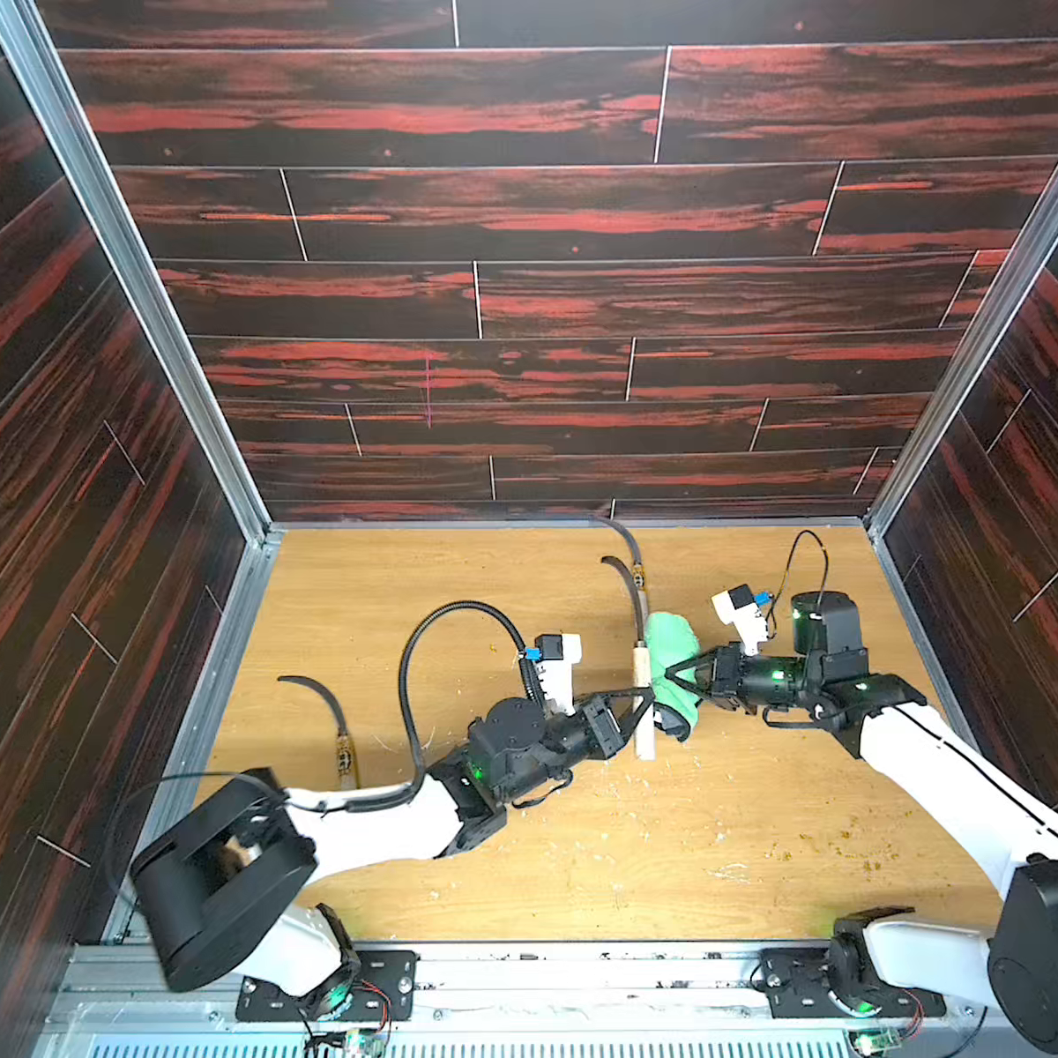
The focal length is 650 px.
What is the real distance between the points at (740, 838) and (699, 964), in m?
0.165
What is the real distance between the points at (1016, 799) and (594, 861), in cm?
50.2
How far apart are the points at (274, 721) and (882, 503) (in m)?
1.116
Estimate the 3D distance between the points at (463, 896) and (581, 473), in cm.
70.7
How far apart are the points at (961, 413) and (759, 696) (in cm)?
66.1
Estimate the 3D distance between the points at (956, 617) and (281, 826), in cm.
103.6
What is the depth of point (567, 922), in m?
0.800
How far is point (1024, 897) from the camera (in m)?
0.424
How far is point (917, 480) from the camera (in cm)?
114.4
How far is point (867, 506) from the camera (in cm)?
123.7
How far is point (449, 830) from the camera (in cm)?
59.4
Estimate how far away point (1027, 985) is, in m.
0.433
